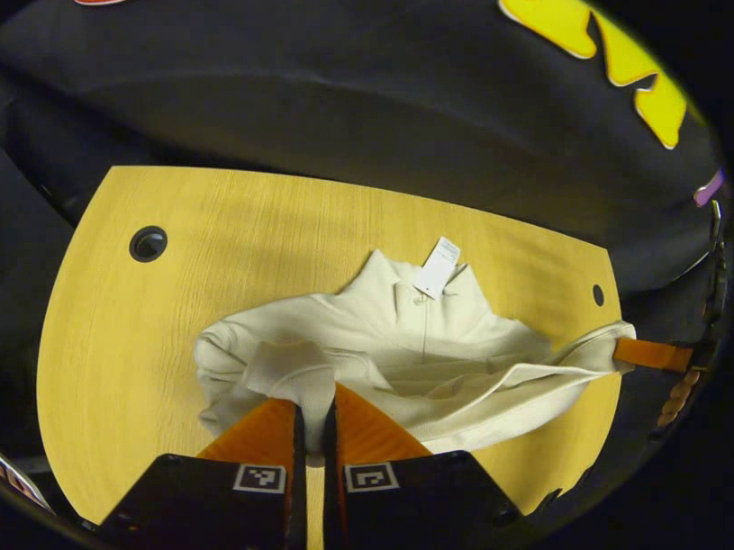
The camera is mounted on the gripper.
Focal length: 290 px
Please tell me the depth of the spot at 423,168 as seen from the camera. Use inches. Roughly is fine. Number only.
15
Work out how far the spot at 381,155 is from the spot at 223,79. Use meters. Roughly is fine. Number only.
0.23
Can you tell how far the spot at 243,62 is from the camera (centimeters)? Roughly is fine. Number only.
21
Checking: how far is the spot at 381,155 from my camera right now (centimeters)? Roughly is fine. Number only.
35
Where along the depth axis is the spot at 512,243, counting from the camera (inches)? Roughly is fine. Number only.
17
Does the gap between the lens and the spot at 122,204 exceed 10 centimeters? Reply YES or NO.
YES
